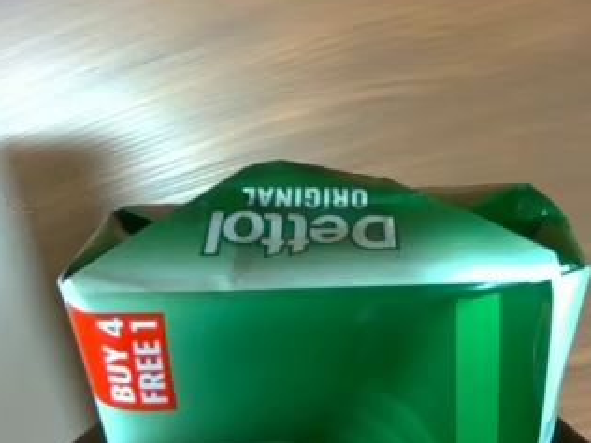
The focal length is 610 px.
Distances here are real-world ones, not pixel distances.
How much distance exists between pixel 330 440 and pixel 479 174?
0.626 ft

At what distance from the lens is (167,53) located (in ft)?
0.914

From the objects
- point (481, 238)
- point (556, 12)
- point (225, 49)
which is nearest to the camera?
point (481, 238)

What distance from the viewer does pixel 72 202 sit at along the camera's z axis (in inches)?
12.26

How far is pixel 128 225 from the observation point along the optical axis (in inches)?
2.85

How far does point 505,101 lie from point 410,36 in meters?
0.046

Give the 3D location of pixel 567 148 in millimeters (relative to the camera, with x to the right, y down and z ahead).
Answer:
(105, -28, 224)

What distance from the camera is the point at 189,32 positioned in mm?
273

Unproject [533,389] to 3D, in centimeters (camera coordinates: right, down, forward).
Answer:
(2.5, 1.8, 6.3)

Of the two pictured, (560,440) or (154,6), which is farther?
(154,6)

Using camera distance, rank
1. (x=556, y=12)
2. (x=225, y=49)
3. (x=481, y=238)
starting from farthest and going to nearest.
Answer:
(x=225, y=49) > (x=556, y=12) > (x=481, y=238)

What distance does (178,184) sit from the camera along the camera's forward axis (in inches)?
11.35

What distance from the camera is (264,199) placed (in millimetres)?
71

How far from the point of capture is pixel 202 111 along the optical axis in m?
0.277

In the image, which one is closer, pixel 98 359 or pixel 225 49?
pixel 98 359

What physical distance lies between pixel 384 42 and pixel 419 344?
0.663 ft

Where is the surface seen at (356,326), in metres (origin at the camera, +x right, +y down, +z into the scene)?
(0.006, 0.010, 0.061)

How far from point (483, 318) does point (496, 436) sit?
1.4 centimetres

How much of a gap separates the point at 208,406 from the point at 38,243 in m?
0.285

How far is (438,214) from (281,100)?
0.205 m

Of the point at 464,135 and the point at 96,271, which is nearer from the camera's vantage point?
the point at 96,271

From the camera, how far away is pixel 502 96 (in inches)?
9.04

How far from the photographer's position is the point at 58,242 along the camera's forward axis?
318 millimetres
